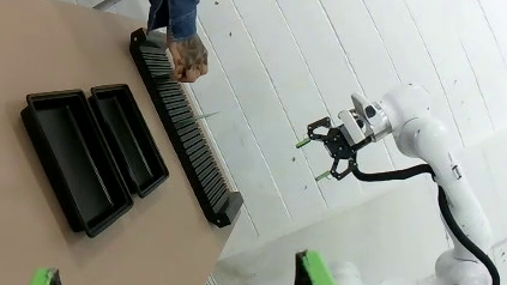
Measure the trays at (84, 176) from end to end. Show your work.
Actual size ~ 19.2 cm
Endpoints: (47, 94), (107, 227)
Apparent size = sqrt((107 - 47)**2 + (227 - 94)**2) = 146 px
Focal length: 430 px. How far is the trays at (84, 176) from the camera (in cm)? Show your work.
Distance = focal length * actual size / apparent size = 430 * 19.2 / 146 = 56.5 cm
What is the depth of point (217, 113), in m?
2.157
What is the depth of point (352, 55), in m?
1.936
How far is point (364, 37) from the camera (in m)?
1.910
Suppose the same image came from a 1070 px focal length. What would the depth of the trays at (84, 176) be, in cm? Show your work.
Distance = focal length * actual size / apparent size = 1070 * 19.2 / 146 = 140.7 cm
